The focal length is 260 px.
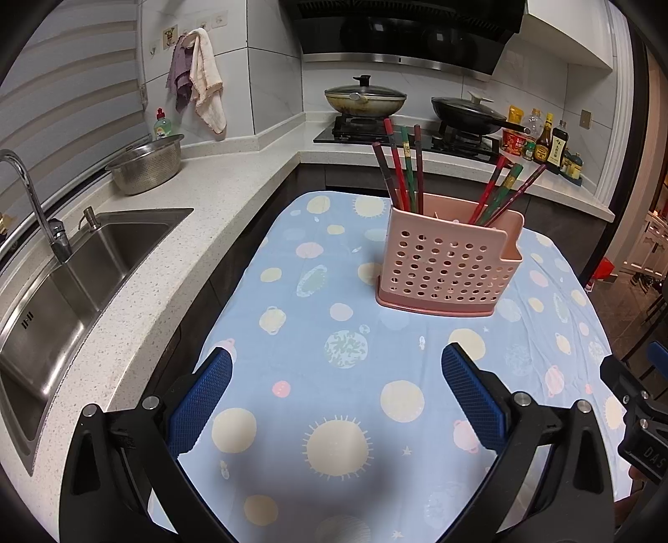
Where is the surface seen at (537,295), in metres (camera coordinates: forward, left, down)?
(0.354, -0.364, 0.045)

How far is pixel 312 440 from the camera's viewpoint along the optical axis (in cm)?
21.5

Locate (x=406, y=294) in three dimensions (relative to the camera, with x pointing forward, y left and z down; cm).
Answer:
(32.9, -9.4, 3.1)

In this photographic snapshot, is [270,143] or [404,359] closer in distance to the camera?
[404,359]

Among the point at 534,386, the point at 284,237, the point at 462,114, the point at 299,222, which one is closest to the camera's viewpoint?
the point at 534,386

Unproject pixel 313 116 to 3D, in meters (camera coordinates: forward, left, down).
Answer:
(1.134, 0.106, -0.785)

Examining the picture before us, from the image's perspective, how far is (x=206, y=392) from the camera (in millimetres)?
78

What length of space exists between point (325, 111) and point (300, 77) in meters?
0.229

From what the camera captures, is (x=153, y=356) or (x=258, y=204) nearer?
(x=153, y=356)

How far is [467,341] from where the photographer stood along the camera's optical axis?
11.79 inches

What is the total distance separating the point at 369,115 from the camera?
32.33 inches

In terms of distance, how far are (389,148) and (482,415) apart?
829 mm

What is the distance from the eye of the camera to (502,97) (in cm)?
86.5

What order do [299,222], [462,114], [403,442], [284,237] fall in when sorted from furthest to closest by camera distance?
1. [462,114]
2. [299,222]
3. [284,237]
4. [403,442]

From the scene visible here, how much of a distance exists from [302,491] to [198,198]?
1.802 ft

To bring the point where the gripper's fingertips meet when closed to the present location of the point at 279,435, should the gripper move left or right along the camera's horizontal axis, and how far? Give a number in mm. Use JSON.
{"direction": "left", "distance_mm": 56}

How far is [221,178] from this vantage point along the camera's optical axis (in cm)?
56.7

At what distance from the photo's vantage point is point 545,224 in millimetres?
712

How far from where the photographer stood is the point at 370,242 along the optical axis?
451mm

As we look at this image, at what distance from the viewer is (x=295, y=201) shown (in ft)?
1.870

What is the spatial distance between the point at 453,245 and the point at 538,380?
22.7 cm

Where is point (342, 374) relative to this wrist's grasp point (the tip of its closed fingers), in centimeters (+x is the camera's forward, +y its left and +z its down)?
(14.2, -0.9, 8.1)

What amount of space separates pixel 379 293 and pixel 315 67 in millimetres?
1203

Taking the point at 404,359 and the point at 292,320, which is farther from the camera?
the point at 292,320

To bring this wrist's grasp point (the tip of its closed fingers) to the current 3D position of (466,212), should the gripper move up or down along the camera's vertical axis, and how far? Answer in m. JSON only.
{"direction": "up", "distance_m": 0.110}

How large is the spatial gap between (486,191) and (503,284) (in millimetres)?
126

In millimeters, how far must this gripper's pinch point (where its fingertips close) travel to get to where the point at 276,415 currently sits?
166
